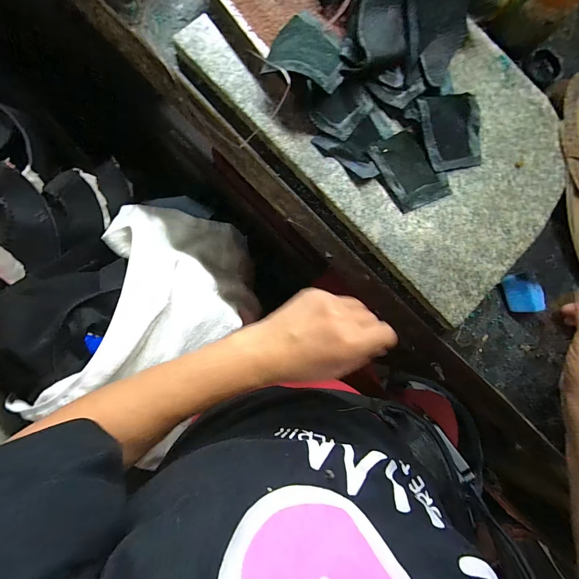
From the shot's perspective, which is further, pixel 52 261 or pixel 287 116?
pixel 52 261

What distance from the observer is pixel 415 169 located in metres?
0.333

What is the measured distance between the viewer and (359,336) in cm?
26.8

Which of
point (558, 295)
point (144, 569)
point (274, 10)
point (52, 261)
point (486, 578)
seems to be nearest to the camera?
point (144, 569)

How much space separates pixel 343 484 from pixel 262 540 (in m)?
0.083

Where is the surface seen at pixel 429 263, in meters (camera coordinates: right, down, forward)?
(0.141, -0.026, 0.328)

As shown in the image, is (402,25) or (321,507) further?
(402,25)

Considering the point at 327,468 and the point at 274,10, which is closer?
the point at 327,468

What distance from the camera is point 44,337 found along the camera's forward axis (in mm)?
363

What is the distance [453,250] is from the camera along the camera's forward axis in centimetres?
33.1

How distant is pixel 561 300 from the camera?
1.152 feet

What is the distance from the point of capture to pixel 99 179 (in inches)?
17.95

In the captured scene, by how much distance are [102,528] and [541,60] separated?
23.68 inches

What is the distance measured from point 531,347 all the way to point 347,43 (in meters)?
0.360

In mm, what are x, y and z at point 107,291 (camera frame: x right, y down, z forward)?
(-214, 2, 382)

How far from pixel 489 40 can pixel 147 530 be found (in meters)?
0.543

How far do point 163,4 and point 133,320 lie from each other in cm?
35.0

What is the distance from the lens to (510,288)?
341mm

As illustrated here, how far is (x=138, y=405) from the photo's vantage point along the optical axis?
26.6cm

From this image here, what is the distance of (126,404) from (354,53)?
0.377m

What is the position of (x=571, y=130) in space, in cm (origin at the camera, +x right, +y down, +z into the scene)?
(31.4, -17.8, 36.4)

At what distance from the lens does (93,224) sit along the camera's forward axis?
1.501 feet

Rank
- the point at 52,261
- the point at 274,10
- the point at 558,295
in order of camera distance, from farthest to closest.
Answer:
the point at 52,261 → the point at 558,295 → the point at 274,10
